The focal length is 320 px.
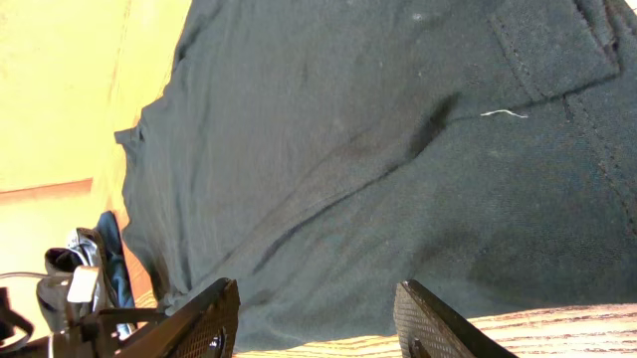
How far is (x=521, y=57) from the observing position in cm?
11.8

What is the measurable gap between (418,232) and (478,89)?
0.07m

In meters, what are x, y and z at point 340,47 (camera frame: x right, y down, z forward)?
(0.014, -0.073, 0.180)

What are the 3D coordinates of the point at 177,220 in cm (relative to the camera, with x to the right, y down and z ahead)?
(-17.5, 5.4, 40.7)

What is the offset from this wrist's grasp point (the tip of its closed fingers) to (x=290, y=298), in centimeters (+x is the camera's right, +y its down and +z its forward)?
(-1.9, 5.6, 14.6)

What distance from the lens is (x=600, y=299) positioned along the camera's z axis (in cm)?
10.9

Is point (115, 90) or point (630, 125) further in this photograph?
point (115, 90)

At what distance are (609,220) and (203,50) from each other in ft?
1.03

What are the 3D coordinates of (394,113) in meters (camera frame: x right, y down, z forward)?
(0.039, -0.032, 0.160)

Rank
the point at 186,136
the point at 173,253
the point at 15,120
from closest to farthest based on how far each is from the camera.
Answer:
1. the point at 186,136
2. the point at 173,253
3. the point at 15,120

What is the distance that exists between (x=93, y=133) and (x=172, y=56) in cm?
50.9

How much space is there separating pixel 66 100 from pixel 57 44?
0.15 m

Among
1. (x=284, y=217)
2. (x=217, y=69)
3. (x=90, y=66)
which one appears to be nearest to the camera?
(x=284, y=217)

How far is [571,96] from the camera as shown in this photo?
0.355 feet

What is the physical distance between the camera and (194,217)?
37.1cm

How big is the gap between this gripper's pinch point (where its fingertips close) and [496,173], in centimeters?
8.8

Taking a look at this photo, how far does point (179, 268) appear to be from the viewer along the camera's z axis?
0.41m

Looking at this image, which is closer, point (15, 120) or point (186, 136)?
point (186, 136)

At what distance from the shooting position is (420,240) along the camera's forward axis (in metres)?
0.16

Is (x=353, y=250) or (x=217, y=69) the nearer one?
(x=353, y=250)

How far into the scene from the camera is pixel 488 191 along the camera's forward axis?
0.13 metres

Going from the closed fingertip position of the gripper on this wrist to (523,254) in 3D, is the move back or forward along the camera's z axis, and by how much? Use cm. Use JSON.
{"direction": "forward", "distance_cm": 3.0}

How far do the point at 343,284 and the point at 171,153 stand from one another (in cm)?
29.9

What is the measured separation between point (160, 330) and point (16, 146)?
869 millimetres

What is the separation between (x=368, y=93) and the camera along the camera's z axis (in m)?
0.17

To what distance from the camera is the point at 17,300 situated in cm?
81.9

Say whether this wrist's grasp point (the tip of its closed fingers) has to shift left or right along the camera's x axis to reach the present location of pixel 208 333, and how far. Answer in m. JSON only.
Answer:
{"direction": "left", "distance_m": 0.025}
